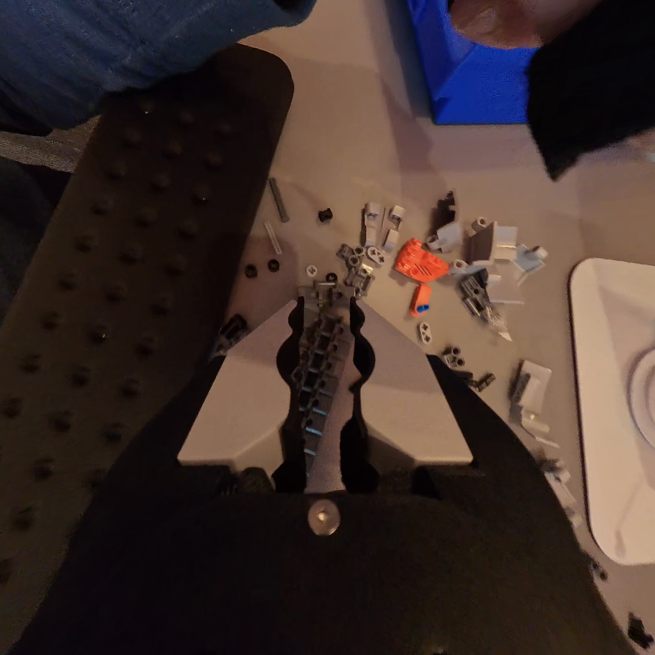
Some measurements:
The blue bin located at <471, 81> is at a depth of 18.2 cm.
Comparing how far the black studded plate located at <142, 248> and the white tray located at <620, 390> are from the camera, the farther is the white tray.
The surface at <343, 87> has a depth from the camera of 21.1 cm.
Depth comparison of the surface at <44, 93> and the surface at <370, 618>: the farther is the surface at <44, 93>.
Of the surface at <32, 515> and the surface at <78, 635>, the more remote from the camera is the surface at <32, 515>.
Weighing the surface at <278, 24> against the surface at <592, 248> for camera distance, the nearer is the surface at <278, 24>.
